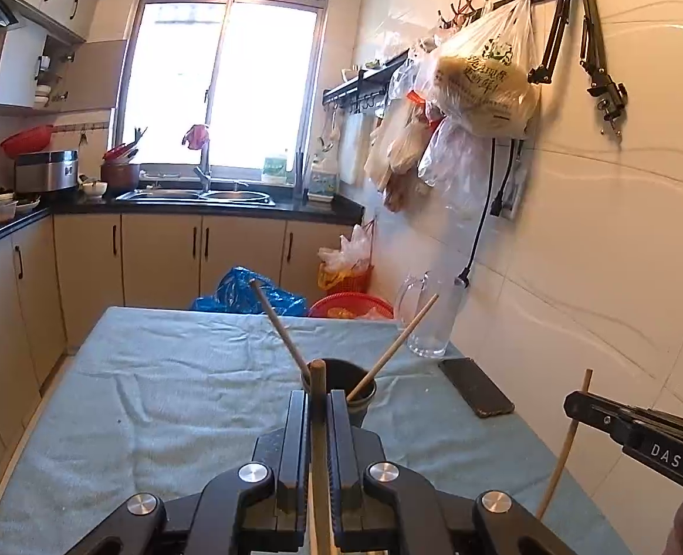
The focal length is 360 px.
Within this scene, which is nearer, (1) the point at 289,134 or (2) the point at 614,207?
(2) the point at 614,207

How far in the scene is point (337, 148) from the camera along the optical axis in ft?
6.29

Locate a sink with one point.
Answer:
(196, 196)

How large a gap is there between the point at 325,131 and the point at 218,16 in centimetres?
104.4

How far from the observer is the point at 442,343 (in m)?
0.68

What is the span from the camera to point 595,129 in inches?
20.38

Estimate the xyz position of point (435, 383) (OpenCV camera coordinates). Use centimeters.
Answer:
(16.5, 18.0, 59.0)

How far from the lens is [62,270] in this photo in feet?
4.30

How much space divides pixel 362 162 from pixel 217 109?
97.8 centimetres

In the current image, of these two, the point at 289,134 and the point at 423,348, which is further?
the point at 289,134

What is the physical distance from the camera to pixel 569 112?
574 mm

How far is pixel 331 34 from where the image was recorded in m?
1.81

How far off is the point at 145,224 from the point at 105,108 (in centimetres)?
90.9

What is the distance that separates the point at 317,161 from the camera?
192.9cm

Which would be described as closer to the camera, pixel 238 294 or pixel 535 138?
pixel 535 138

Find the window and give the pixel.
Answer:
[221,81]

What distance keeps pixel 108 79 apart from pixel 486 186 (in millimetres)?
2020

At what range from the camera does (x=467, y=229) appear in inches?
35.70

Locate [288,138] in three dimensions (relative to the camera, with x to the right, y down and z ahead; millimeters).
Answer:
(-311, -848, 2067)
